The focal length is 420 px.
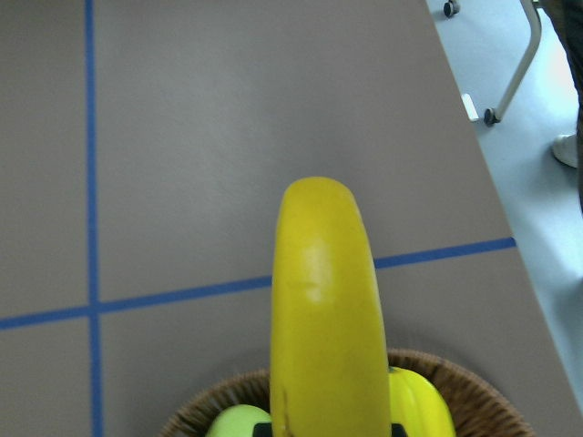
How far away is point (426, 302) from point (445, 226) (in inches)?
3.06

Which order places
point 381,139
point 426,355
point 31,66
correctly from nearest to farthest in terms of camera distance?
point 426,355, point 381,139, point 31,66

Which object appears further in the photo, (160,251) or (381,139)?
(381,139)

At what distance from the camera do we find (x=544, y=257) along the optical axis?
4.137 ft

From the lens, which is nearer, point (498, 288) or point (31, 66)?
point (498, 288)

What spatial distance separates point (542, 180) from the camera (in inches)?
53.13

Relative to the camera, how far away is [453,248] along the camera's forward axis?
39.8 centimetres

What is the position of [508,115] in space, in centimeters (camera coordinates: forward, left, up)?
(143.0, -73.9, 34.8)

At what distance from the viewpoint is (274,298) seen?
149 millimetres

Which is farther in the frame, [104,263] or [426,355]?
[104,263]

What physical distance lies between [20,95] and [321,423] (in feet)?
1.617

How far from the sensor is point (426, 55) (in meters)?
0.475

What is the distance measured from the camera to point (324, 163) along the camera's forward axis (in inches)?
16.92

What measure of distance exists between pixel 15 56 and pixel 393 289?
485 millimetres

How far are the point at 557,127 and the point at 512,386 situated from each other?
1351 millimetres

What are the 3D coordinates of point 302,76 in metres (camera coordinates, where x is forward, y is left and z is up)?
(0.466, -0.012, 0.157)

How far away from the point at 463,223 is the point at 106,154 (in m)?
0.365

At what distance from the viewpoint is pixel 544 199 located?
132.7 cm

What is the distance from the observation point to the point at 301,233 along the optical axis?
0.150 m

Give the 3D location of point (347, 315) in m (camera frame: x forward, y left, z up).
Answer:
(0.132, -0.017, -0.031)

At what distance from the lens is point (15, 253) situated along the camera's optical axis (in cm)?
39.8

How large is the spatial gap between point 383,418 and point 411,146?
347 millimetres

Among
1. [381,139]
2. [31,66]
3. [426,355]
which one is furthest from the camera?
[31,66]
